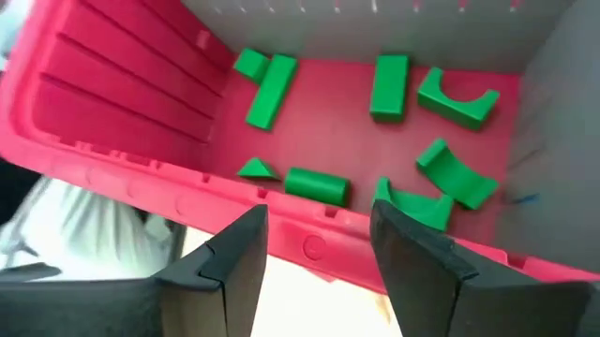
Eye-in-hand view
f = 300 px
Input: What depth does the camera see the spot at 425,276 at?
Output: 71mm
Input: depth of the spot at 237,237
Output: 77mm
Input: Tell me how far it is between the spot at 237,237 and the spot at 235,242.
Output: 3mm
Input: Ranking the spot at 259,272 and the spot at 287,245 by distance from the camera, which comes out farther?
Output: the spot at 287,245
Input: Which lies at a shorter distance from the camera: the spot at 342,315 or the spot at 235,242?
Output: the spot at 235,242
Input: How far away does the spot at 301,299 sit from the point where this was shot?
Output: 311mm
